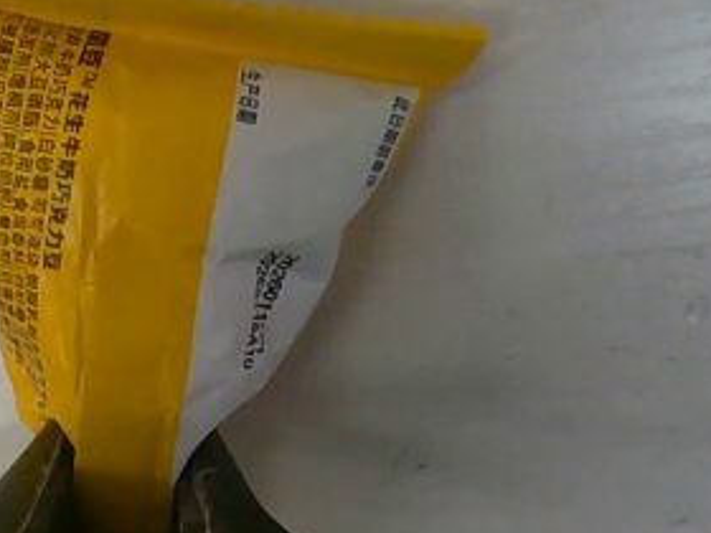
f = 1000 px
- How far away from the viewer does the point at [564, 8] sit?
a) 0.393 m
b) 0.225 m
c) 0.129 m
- c
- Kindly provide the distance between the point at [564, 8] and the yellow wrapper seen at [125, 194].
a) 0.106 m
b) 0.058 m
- b
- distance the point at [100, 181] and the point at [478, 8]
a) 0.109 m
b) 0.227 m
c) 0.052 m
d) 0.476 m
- c
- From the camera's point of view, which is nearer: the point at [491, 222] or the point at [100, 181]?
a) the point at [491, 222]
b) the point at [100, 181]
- b
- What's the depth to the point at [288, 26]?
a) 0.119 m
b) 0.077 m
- a
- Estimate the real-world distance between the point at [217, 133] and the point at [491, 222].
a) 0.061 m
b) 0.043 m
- b
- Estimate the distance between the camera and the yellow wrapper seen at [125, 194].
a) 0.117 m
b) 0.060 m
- a
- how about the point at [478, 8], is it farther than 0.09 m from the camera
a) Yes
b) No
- a
